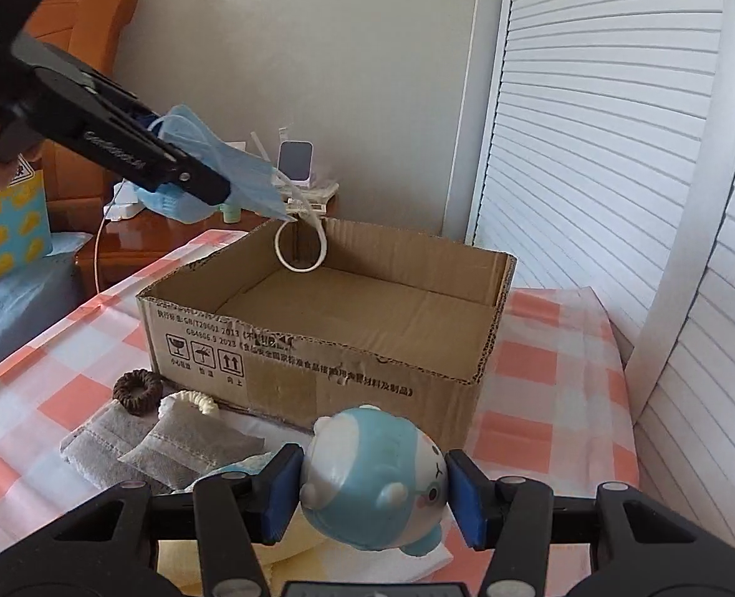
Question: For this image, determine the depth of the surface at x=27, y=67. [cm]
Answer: 13.3

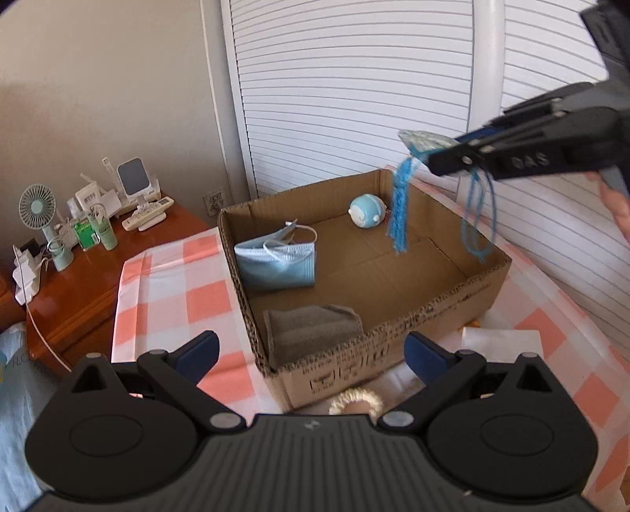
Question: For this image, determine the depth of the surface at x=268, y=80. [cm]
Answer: 70.2

